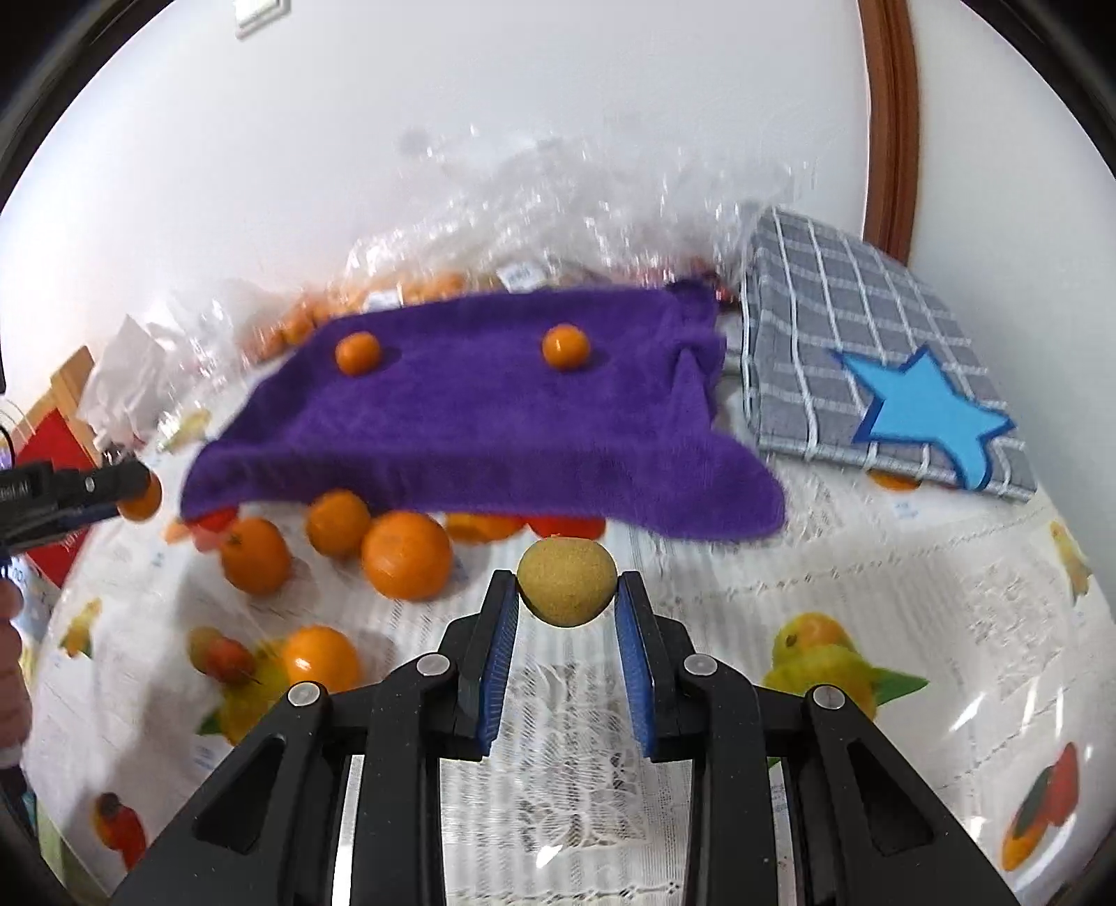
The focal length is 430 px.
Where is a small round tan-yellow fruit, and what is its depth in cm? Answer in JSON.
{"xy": [567, 582], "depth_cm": 11.1}
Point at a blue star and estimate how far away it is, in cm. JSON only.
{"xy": [930, 407], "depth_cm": 21.6}
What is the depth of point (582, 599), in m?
0.111
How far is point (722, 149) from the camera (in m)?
0.389
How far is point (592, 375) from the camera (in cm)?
29.6
